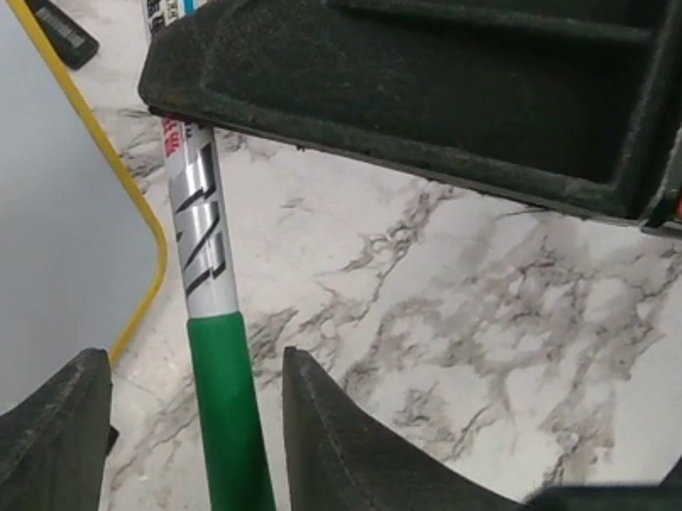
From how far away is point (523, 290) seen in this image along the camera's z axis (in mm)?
467

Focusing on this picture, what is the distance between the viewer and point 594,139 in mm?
116

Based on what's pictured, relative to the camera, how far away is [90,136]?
29.8 centimetres

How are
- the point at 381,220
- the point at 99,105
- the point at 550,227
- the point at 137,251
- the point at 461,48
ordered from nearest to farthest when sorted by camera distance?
1. the point at 461,48
2. the point at 137,251
3. the point at 99,105
4. the point at 381,220
5. the point at 550,227

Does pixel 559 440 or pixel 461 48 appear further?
pixel 559 440

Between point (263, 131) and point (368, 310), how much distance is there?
0.302 meters

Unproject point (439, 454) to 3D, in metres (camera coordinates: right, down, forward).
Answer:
(0.051, 0.106, 0.400)

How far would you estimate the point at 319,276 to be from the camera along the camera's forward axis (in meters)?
0.420

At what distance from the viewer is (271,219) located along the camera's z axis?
16.72 inches

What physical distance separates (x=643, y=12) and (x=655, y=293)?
427mm

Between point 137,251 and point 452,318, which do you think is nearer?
point 137,251

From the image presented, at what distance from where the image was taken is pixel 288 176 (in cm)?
44.1

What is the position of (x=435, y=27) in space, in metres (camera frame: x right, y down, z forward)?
(0.014, -0.036, 0.120)

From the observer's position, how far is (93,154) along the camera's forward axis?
0.986ft

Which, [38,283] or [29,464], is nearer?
[29,464]

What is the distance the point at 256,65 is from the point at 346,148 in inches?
0.84

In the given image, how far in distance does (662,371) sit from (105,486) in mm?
341

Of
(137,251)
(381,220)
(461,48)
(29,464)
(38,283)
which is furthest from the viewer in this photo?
(381,220)

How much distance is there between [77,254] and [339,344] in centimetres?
16.1

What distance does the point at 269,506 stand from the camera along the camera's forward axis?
13.6 cm

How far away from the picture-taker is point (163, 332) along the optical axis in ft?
1.223

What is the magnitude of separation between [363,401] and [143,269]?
139 millimetres

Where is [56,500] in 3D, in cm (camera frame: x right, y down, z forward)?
(-3.7, 3.2, 9.0)
